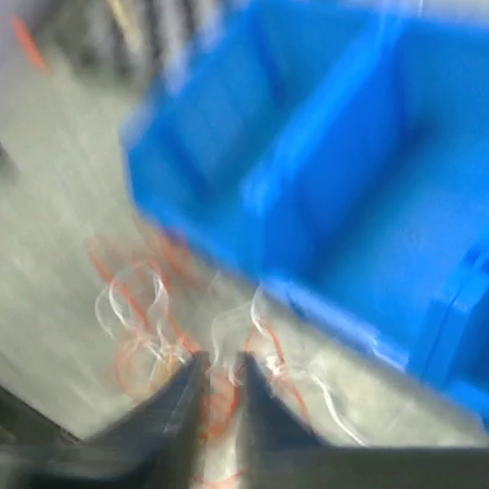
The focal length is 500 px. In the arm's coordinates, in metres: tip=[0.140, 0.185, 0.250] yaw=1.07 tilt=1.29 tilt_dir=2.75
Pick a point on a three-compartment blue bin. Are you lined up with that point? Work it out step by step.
Three-compartment blue bin: pixel (383, 165)
Going straight down, the gripper lands at: (355, 449)
Gap right in the image ≈ 0.045 m
Gap up in the image ≈ 0.246 m
Image right, in the arm's axes = (cos(yaw), sin(yaw)) = (cos(1.07), sin(1.07)) = (0.480, 0.877)
Image up, in the arm's axes = (-sin(yaw), cos(yaw)) = (-0.877, 0.480)
Move = gap right * image right + gap up * image up = 0.045 * (0.480, 0.877) + 0.246 * (-0.877, 0.480) = (-0.194, 0.158) m
Target = tip + move = (0.140, 0.185) + (-0.194, 0.158) = (-0.054, 0.343) m
Length of the move = sqrt((-0.194)^2 + 0.158^2) = 0.250 m
Lined up (within 0.02 m)? 0.250 >= 0.02, so no
